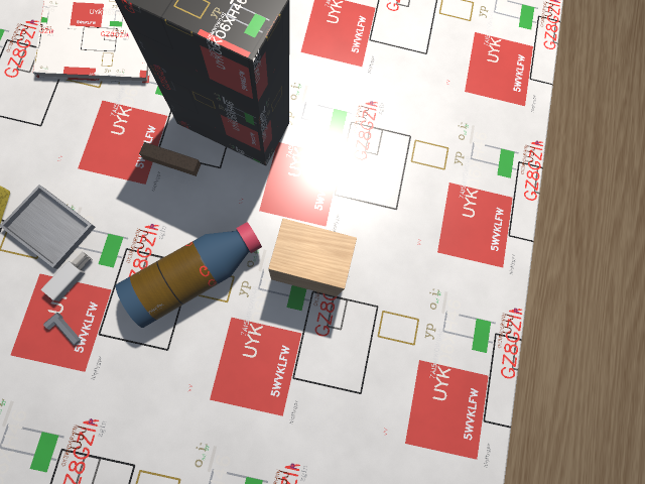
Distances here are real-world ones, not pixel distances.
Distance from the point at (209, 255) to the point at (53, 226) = 18.0cm
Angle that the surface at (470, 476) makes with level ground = 0°
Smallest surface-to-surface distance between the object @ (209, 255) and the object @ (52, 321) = 6.2cm
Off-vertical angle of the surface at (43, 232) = 90°
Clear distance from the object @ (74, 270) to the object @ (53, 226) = 0.7cm
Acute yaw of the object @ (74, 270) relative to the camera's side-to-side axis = 52°
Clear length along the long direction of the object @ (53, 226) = 6.6cm
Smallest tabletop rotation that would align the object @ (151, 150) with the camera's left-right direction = 18°
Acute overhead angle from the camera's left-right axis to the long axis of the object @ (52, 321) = 46°
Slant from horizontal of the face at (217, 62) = 90°
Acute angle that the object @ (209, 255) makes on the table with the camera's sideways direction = 32°
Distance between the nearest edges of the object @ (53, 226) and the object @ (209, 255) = 6.9cm
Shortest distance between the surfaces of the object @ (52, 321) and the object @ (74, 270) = 1.1cm
